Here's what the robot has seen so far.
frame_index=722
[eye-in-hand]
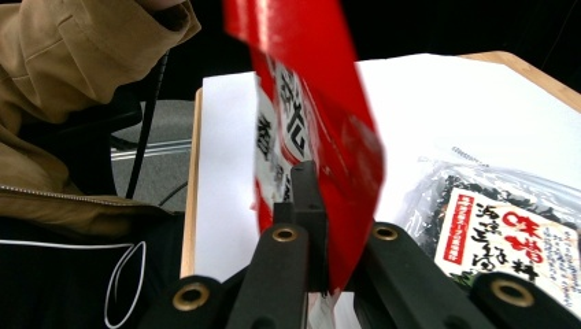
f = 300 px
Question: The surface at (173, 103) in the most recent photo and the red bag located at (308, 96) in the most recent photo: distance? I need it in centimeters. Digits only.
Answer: 174.5

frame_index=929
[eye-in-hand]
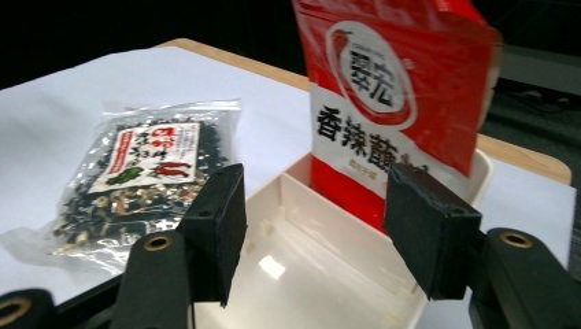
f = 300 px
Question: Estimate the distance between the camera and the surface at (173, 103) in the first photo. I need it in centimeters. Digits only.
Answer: 166.4

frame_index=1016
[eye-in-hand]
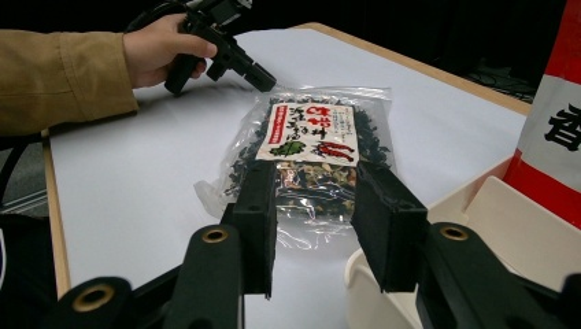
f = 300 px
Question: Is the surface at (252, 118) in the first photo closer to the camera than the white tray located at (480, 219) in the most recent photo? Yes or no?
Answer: no

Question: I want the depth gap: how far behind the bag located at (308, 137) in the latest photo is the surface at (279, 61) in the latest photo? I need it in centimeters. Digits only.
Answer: 20.8

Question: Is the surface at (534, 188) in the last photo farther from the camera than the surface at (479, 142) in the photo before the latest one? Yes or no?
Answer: no

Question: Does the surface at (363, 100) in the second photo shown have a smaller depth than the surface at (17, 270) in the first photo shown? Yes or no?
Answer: yes

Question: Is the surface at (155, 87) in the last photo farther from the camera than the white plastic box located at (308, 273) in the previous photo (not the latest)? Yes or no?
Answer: yes

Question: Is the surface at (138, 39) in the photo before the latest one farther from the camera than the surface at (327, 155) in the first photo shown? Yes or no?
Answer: yes

